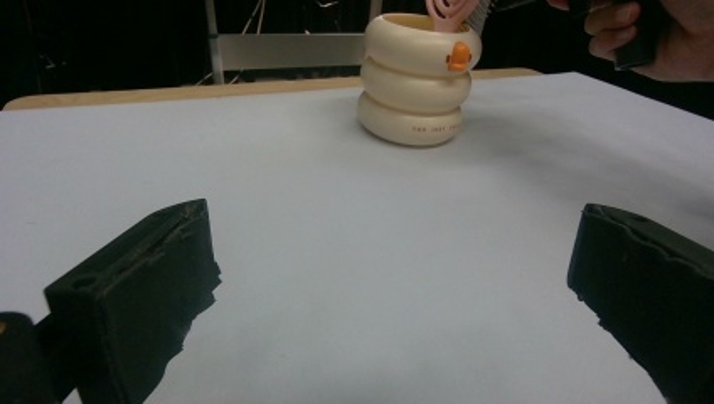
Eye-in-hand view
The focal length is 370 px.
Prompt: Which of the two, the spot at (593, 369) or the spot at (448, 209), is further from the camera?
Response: spot at (448, 209)

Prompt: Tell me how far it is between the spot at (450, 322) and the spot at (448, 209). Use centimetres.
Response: 9.9

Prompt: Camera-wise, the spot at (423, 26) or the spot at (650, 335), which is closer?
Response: spot at (650, 335)

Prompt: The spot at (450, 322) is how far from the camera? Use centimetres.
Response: 18.5

